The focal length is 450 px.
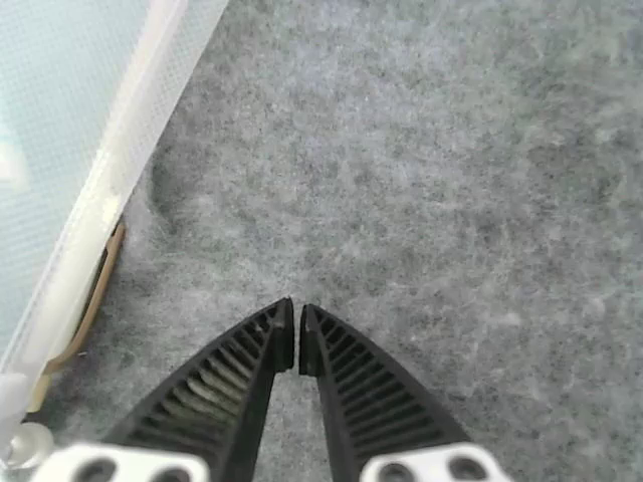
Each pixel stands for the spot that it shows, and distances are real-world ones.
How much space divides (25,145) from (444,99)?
128 millimetres

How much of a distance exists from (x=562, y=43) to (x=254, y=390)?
133 millimetres

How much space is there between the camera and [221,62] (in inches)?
5.73

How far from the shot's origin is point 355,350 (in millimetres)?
107

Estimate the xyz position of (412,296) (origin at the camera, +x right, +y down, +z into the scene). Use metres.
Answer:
(0.023, 0.016, 0.129)

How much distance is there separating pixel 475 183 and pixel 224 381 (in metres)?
0.088

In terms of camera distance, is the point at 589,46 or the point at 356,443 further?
the point at 589,46

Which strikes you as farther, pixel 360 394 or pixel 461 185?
pixel 461 185

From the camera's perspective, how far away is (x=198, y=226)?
137mm

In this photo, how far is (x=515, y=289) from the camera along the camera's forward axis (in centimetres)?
12.7

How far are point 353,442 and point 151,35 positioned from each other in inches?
5.12

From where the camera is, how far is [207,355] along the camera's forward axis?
102 mm

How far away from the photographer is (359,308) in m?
0.129

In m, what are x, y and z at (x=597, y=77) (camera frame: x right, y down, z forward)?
(0.079, -0.049, 0.136)

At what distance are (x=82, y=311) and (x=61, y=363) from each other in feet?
0.049

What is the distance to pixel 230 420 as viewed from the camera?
86 mm

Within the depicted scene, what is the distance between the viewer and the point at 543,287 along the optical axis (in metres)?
0.126

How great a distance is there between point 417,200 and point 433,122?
2.5 centimetres

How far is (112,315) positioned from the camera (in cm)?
13.4

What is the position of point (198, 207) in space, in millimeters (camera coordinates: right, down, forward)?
(-41, -10, 138)

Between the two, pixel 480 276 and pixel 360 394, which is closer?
pixel 360 394
